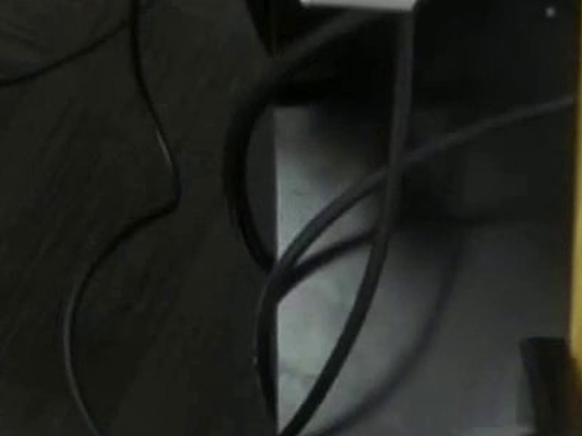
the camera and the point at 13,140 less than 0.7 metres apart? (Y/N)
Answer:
N
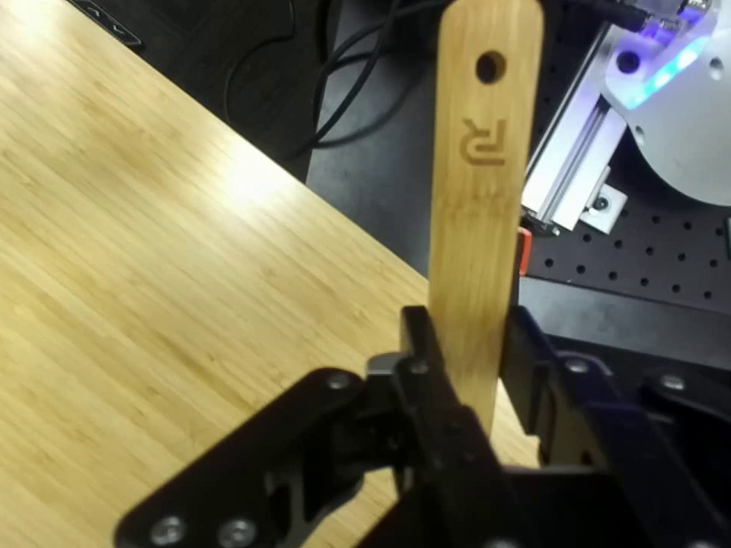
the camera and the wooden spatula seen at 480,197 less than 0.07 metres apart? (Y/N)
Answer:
N
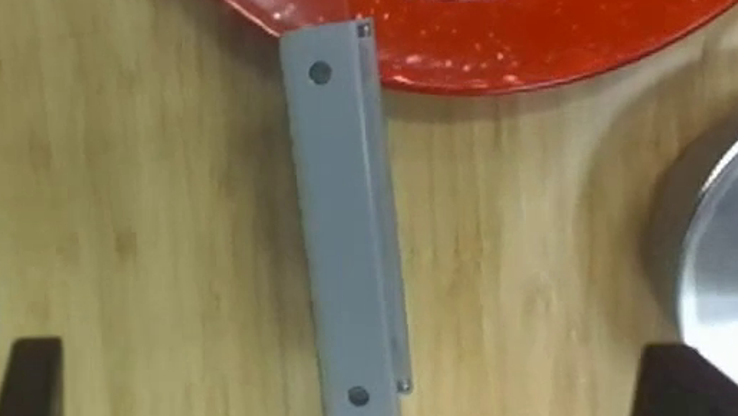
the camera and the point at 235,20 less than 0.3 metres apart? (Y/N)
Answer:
N
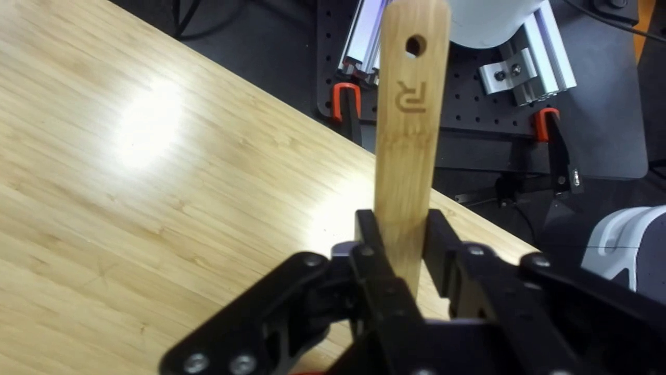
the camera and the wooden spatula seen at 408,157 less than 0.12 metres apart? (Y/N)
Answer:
N
